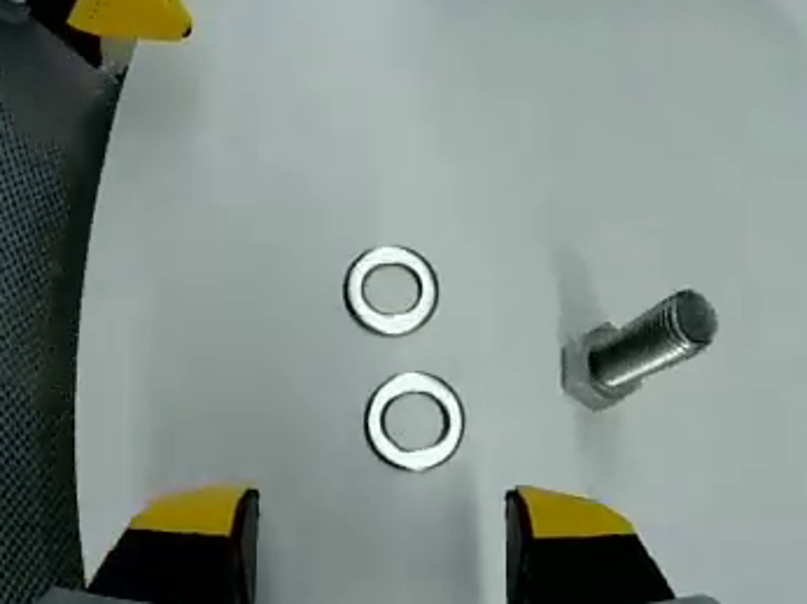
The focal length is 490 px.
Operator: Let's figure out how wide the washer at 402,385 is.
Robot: about 3.5 cm
